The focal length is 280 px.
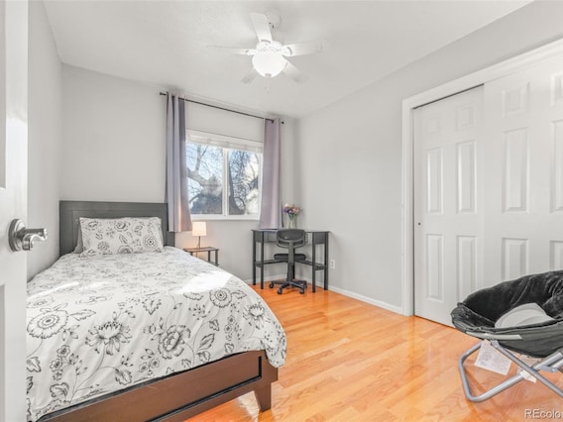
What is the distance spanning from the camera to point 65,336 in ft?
3.31

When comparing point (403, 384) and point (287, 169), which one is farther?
point (287, 169)

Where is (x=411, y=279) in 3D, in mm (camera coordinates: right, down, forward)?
(1331, 708, 2877)

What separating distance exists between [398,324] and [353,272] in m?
0.92

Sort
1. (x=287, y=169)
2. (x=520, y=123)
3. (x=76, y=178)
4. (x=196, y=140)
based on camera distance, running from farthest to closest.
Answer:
(x=287, y=169) → (x=196, y=140) → (x=76, y=178) → (x=520, y=123)

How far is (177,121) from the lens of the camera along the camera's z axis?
131 inches

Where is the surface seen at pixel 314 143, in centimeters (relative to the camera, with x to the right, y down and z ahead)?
(49, -101, 414)

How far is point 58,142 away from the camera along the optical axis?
2633 millimetres

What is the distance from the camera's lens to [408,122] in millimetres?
2870

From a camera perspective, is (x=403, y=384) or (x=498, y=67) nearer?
(x=403, y=384)

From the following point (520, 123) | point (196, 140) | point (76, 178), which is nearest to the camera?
point (520, 123)

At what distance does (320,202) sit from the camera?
404 cm

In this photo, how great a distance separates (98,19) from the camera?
217 centimetres

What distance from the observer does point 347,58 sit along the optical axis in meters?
2.76

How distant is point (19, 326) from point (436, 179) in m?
3.05

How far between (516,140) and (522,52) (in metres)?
0.65

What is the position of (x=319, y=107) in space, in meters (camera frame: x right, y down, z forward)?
(0.54, -1.49, 3.98)

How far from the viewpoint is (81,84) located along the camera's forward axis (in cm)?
289

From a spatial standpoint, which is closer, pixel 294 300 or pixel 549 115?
pixel 549 115

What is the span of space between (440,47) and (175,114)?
2.87m

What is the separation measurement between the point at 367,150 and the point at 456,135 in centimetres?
95

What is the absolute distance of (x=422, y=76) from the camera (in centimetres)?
277

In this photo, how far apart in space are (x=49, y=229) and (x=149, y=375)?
1.87 metres
